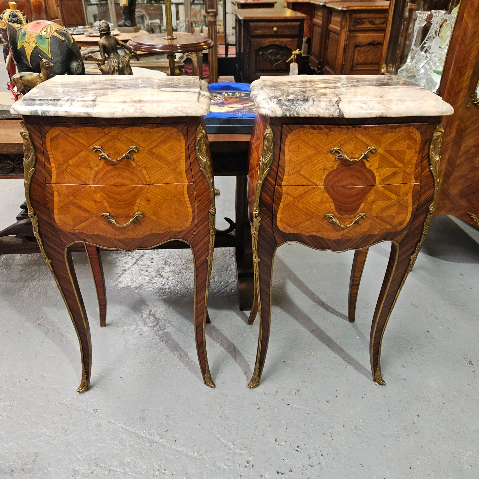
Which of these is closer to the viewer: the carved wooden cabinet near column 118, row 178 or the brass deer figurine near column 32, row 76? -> The carved wooden cabinet.
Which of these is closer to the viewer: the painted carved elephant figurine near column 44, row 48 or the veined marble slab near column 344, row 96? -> The veined marble slab.
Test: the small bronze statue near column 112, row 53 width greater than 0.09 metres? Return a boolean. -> True
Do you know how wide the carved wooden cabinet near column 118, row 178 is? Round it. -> 0.4 metres.
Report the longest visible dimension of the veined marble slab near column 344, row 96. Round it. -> 0.4 metres.
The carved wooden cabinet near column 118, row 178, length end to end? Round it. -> 0.7 metres.
